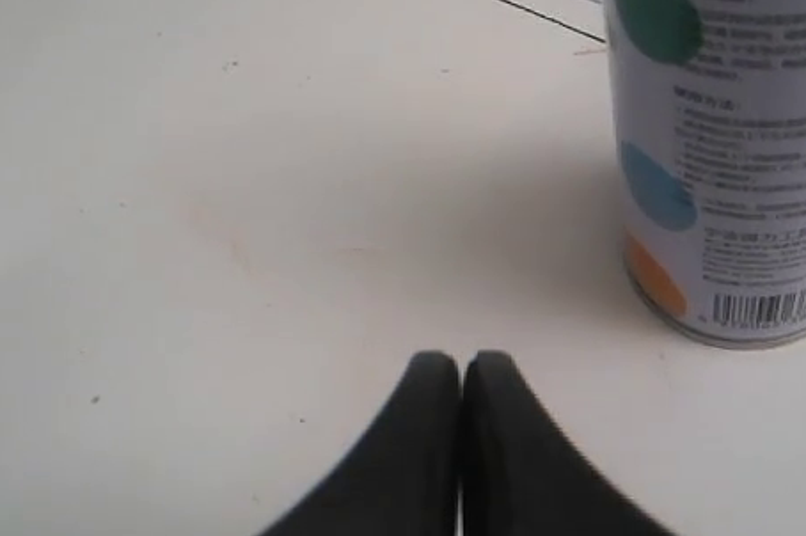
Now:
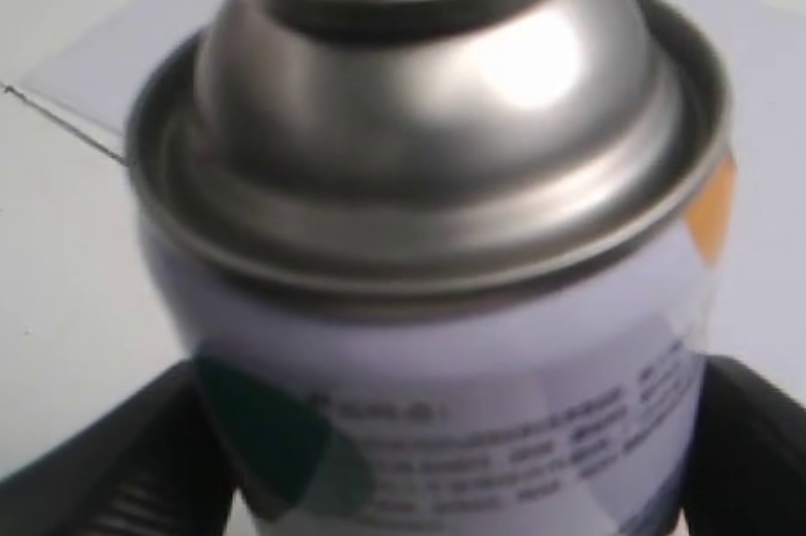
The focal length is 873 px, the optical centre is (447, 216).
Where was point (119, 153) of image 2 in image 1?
out of view
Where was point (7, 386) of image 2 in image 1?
[300, 115]
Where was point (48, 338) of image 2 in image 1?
[327, 79]
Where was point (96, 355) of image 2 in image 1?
[367, 89]
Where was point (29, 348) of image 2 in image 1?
[313, 87]
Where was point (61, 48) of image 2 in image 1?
out of view
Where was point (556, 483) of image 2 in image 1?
moved
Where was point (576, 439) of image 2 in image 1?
moved
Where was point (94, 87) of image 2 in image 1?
out of view
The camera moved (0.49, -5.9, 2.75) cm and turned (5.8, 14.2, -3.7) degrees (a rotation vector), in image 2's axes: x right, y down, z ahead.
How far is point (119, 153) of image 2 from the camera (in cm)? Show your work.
Same point in image 1: out of view, so can't triangulate
Depth by eye ≈ 31.4 cm
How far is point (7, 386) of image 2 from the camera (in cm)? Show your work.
Same point in image 1: (300, 115)
Lens distortion: small
Corrected for the turn = (300, 115) rotated by (-5.8, -14.2, 3.7) degrees = (69, 183)
Parallax in y = 183 - 386 = -203 px
Pixels from centre = 183 - 216 = -33 px
Depth = (focal length * move down - pixels from centre * move ahead) / parallax = (873 * (-5.9) - (-33) * 2.75) / (-203) = (-5150.7 - (-90.75)) / (-203) = -5059.95 / (-203) = 24.9 cm
